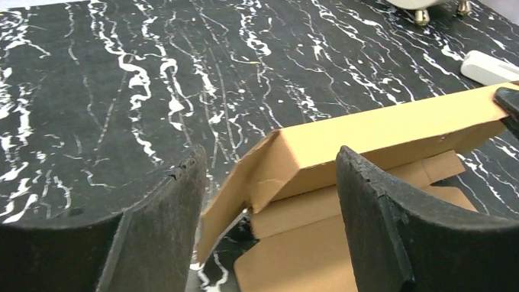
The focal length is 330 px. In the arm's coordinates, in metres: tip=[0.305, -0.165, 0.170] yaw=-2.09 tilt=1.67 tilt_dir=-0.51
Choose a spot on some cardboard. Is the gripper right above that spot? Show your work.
Cardboard: pixel (410, 136)
Going straight down, the gripper lands at: (240, 276)
Gap right in the picture ≈ 0.087 m
Gap up in the picture ≈ 0.036 m
Picture right, in the arm's axes = (cos(yaw), sin(yaw)) = (cos(-2.09), sin(-2.09)) = (-0.496, -0.868)
Picture up, in the arm's axes = (-sin(yaw), cos(yaw)) = (0.868, -0.496)
Move = gap right * picture right + gap up * picture up = 0.087 * (-0.496, -0.868) + 0.036 * (0.868, -0.496) = (-0.012, -0.093) m
New position = tip + move = (0.305, -0.165) + (-0.012, -0.093) = (0.293, -0.258) m
Distance to move = sqrt((-0.012)^2 + (-0.093)^2) = 0.094 m
Lined up (within 0.02 m)? 0.094 >= 0.02, so no
